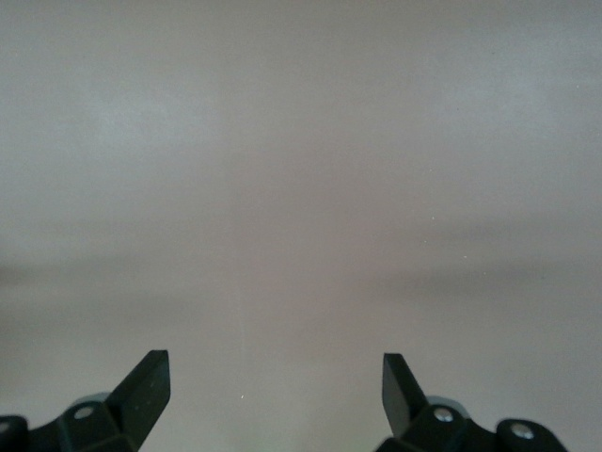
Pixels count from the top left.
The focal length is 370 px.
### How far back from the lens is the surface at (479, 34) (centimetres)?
49.6

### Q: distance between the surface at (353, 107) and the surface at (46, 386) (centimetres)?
67.9

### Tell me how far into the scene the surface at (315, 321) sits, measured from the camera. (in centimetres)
57.9

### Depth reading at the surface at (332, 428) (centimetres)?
61.4

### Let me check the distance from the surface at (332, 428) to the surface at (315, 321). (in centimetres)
19.7

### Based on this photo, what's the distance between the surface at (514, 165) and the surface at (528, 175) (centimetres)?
2.7

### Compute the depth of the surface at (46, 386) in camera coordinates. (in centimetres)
61.2

